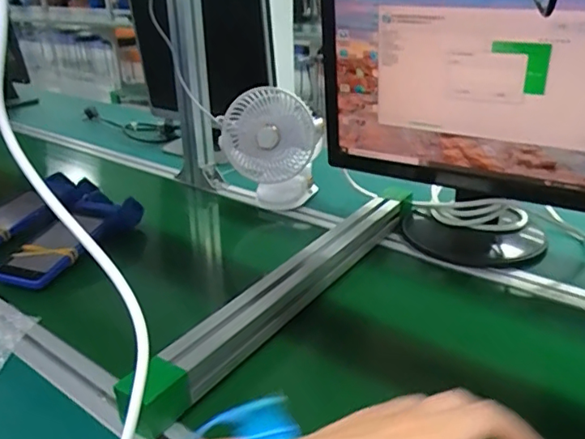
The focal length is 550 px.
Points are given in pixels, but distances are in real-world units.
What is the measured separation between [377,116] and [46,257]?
0.483m

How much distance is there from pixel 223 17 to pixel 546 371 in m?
0.756

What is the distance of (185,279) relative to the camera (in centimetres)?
106.0

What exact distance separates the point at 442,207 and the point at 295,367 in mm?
338

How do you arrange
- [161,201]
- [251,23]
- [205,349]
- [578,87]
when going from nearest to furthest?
[205,349] < [578,87] < [251,23] < [161,201]

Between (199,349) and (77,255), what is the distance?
0.967 ft

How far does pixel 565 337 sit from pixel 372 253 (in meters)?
0.295

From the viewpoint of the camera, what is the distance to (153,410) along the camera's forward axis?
46.0 centimetres

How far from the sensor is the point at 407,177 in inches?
32.88

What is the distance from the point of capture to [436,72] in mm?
689

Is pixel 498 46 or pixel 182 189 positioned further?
pixel 182 189

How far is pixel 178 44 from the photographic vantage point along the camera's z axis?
914 mm

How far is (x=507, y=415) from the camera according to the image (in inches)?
12.78

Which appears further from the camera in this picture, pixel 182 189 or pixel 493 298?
pixel 182 189

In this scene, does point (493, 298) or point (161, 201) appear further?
point (161, 201)

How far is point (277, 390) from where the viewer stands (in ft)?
2.076

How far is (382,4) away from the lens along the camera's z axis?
687 mm

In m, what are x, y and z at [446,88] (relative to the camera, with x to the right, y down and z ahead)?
(0.196, -0.166, 0.693)

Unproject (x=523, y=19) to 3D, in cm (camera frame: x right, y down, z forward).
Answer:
(26.3, -22.8, 62.3)

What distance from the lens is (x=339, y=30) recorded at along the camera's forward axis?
2.429 feet

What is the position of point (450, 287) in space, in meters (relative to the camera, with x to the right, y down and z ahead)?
(0.243, 0.105, 0.837)

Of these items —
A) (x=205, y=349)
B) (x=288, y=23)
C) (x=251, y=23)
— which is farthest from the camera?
(x=288, y=23)

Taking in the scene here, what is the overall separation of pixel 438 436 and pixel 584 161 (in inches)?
19.19
